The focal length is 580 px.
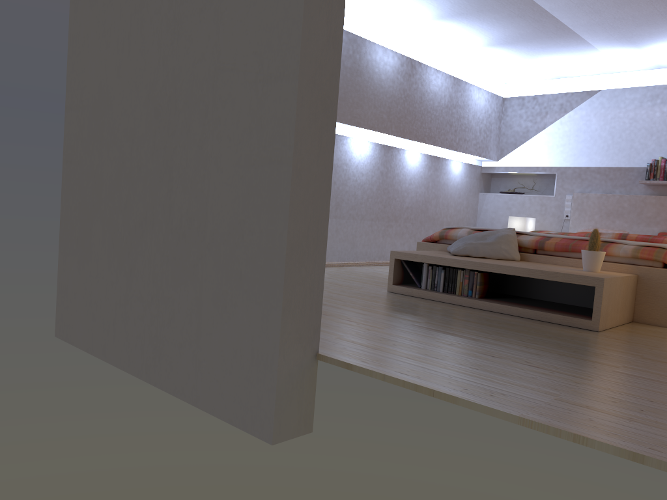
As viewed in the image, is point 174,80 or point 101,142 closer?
point 174,80

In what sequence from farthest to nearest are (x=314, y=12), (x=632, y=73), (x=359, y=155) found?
(x=632, y=73)
(x=359, y=155)
(x=314, y=12)

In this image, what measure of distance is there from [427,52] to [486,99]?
1388 millimetres

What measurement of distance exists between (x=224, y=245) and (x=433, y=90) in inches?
182

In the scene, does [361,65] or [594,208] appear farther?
[594,208]

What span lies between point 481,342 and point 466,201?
5.06 metres

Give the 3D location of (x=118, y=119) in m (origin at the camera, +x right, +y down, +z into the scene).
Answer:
(-1.11, -0.67, 2.97)

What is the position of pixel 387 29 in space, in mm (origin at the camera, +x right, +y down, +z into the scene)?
(536, -2172, 5689)

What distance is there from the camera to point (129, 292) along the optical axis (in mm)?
2893

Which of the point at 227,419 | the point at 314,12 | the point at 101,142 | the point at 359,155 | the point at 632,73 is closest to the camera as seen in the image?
the point at 314,12

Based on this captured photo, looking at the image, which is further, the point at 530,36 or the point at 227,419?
the point at 530,36

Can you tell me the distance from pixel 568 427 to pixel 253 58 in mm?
1700

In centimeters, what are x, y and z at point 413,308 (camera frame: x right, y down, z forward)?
(50, 36, 358)

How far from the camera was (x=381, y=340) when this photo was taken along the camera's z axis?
2.59m

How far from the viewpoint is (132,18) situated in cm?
288

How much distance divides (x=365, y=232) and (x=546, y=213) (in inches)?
101

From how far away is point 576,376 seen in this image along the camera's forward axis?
7.31ft

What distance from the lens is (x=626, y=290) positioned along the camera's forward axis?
355 centimetres

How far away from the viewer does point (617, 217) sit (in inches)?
257

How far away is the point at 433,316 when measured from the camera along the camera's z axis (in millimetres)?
3331

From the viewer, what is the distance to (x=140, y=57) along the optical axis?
111 inches

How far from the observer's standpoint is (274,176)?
2.16m

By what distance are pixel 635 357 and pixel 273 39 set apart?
2.11 m
